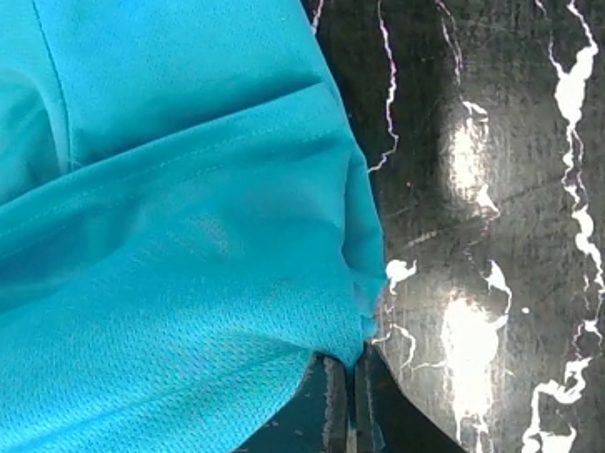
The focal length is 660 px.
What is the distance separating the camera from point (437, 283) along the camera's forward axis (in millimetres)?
268

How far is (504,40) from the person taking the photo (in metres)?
0.241

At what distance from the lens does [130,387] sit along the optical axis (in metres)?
0.162

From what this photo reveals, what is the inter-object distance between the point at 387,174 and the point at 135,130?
99 millimetres

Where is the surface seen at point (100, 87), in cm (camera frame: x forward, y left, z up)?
(25.9, 7.6, 5.2)

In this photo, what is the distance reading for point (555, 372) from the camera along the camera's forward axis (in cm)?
26.9

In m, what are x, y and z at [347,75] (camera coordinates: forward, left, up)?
(0.253, -0.018, 0.057)

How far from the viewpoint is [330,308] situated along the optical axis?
0.523 feet

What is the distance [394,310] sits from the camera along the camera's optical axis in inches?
10.76

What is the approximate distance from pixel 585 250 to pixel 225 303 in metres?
0.160

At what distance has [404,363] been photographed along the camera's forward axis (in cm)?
27.8

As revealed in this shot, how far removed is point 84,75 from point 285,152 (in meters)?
0.081

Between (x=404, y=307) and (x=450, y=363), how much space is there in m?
0.033

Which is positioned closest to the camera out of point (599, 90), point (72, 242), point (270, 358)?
point (270, 358)

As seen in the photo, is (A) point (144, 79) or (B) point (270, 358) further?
(A) point (144, 79)

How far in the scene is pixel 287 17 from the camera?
249mm

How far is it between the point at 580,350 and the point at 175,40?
205 millimetres

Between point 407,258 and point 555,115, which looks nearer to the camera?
point 555,115

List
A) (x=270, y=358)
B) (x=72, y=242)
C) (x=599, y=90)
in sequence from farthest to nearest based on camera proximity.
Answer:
(x=72, y=242) > (x=599, y=90) > (x=270, y=358)

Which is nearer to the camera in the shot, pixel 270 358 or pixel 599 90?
pixel 270 358

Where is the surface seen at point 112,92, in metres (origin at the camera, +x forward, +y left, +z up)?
(0.259, 0.072, 0.051)

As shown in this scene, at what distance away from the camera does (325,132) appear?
0.252 m

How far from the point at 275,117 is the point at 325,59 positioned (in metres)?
0.029
